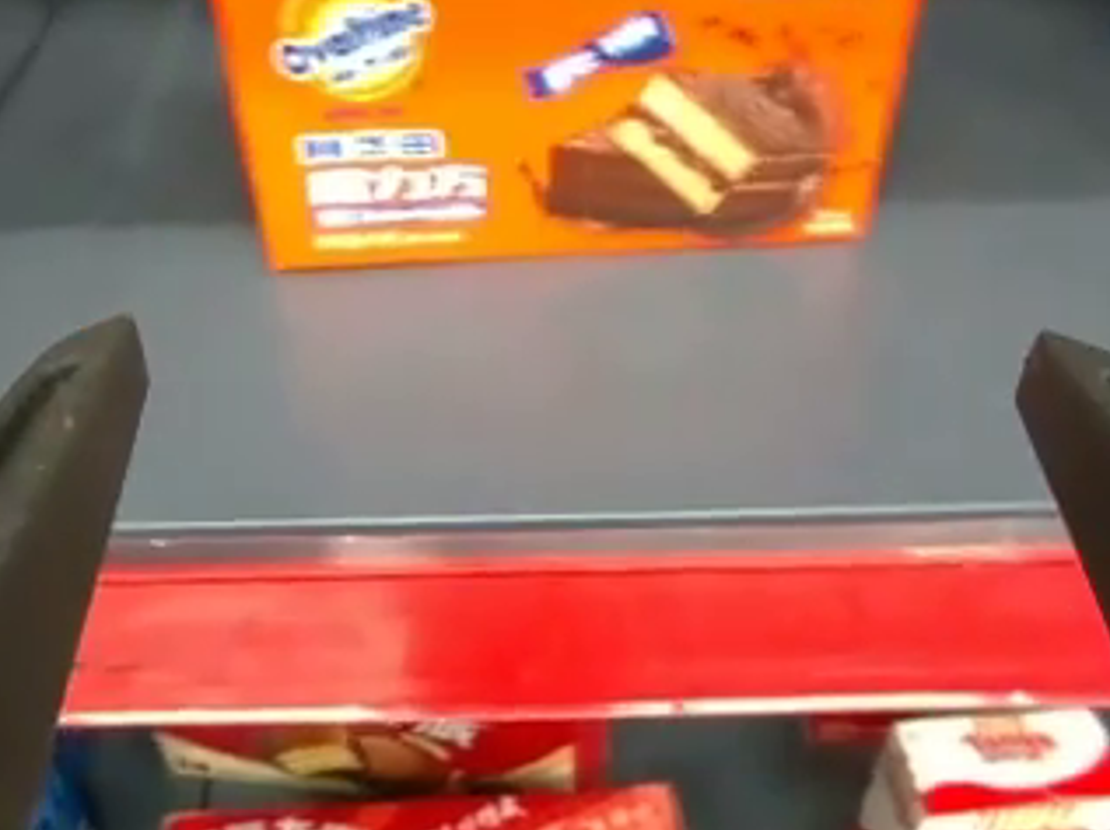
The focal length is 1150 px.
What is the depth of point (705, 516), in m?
0.256
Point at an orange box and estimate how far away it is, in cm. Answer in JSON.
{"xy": [565, 50], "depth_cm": 28.0}
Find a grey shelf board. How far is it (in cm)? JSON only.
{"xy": [730, 383], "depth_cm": 28.6}
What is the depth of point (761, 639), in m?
0.258
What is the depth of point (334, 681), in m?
0.265
